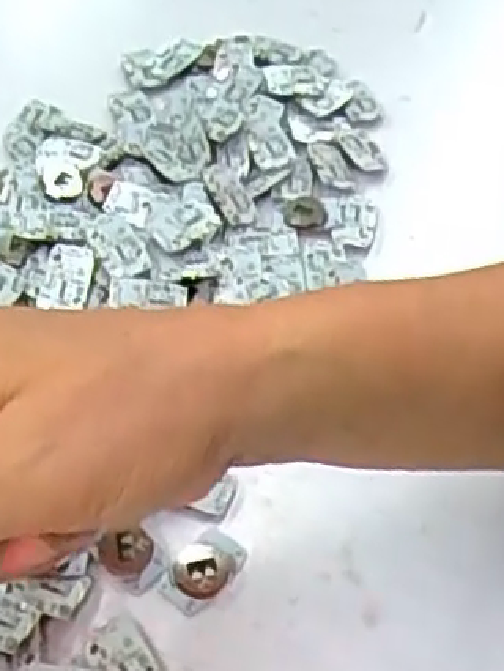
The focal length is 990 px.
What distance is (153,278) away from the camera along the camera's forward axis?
0.397m

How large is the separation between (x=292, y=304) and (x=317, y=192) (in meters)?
0.192

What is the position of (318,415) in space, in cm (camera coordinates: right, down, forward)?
(1.8, 2.1, 26.0)

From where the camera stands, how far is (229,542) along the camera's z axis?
0.345 meters

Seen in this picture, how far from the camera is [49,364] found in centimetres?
22.8

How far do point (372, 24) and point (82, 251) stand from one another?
0.220 metres

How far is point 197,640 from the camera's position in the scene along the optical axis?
0.323 meters

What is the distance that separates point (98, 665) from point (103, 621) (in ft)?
0.049

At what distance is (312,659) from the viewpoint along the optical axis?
0.321 m

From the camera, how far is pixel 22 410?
0.221 m

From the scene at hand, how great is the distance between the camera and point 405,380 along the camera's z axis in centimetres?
26.3

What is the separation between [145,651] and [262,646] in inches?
1.50

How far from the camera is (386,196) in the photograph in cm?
44.9

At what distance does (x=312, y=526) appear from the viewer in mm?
351

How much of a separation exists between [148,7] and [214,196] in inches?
6.36

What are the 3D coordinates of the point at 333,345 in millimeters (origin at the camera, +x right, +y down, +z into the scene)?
(21, 3, 253)

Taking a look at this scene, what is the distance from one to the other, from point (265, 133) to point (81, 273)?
11.7cm

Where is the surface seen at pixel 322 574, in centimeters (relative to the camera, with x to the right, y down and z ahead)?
(2.4, 8.2, 34.0)
